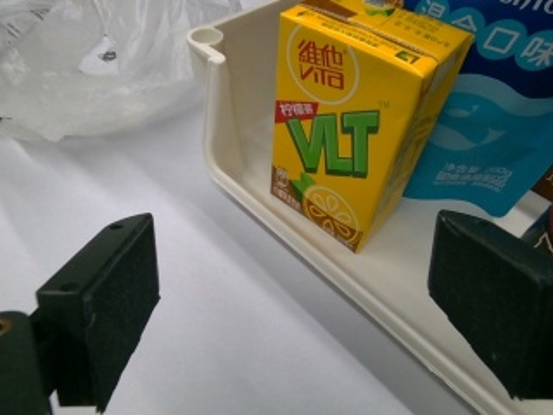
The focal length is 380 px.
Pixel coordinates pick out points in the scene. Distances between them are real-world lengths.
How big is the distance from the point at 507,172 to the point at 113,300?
207 millimetres

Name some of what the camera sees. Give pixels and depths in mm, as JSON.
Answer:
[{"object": "lemon tea carton", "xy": [355, 121], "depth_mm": 155}]

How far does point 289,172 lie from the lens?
20.4 centimetres

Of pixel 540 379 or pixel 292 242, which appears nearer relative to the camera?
pixel 540 379

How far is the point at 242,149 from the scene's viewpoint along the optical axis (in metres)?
0.252

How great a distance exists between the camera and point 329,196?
0.634 ft

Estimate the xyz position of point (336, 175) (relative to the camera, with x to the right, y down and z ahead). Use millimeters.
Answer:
(28, -15, 181)

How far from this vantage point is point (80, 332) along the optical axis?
6.2 cm

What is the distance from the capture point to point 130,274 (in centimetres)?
7.8

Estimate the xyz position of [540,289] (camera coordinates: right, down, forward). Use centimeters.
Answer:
(4.5, 1.4, 6.6)

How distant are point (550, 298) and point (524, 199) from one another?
202 millimetres

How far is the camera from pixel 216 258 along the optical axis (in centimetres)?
20.3

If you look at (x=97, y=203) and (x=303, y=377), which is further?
(x=97, y=203)

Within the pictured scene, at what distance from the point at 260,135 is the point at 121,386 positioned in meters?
0.173

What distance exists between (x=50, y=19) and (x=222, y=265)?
0.542ft

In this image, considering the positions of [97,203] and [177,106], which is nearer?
[97,203]

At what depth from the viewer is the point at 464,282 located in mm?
86

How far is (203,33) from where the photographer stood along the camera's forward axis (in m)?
0.194
